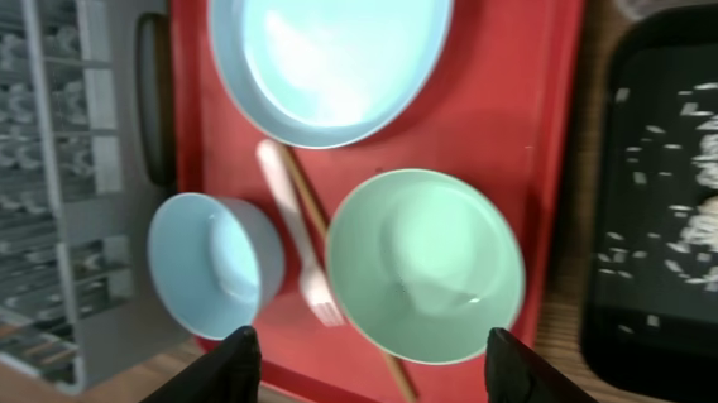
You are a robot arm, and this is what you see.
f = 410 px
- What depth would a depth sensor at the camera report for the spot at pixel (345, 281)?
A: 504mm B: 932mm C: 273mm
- C: 273mm
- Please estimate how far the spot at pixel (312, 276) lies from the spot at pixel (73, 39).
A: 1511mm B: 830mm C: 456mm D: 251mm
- D: 251mm
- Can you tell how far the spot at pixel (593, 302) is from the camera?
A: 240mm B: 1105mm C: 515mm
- A: 240mm
